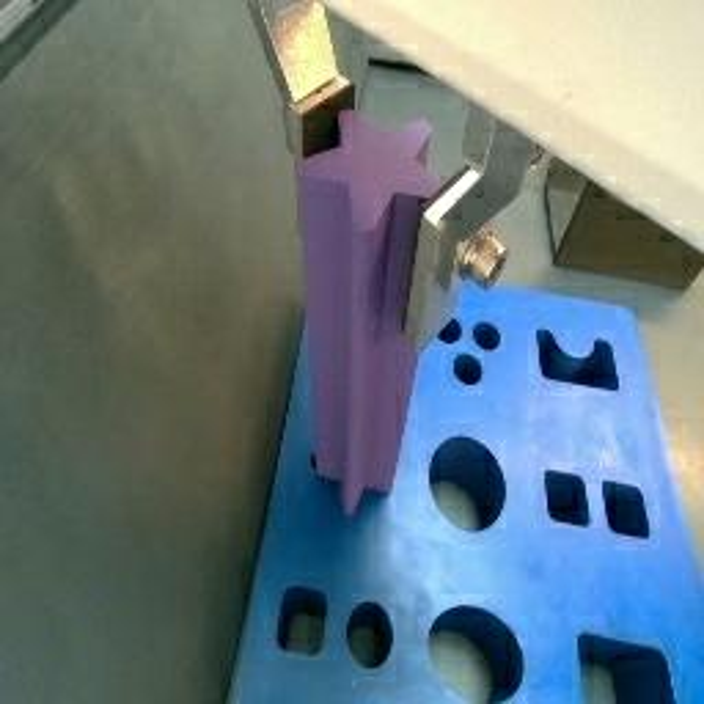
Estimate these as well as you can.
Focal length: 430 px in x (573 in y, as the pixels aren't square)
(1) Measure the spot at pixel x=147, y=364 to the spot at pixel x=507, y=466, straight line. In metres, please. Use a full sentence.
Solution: The actual distance between the spot at pixel x=147, y=364 and the spot at pixel x=507, y=466 is close to 0.21 m.
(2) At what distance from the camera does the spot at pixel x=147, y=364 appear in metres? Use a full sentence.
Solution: The distance between the lens and the spot at pixel x=147, y=364 is 0.23 m.
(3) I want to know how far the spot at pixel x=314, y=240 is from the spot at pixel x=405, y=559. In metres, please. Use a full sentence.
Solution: The direct distance between the spot at pixel x=314, y=240 and the spot at pixel x=405, y=559 works out to 0.14 m.
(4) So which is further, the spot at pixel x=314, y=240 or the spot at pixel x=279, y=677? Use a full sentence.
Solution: In this photo, of the spot at pixel x=314, y=240 and the spot at pixel x=279, y=677, the more distant one is the spot at pixel x=279, y=677.
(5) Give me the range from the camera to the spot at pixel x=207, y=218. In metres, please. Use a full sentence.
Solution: In camera coordinates, the spot at pixel x=207, y=218 has a depth of 0.29 m.
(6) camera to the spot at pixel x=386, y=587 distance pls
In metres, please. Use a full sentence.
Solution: The z-distance from the camera to the spot at pixel x=386, y=587 is 0.22 m.
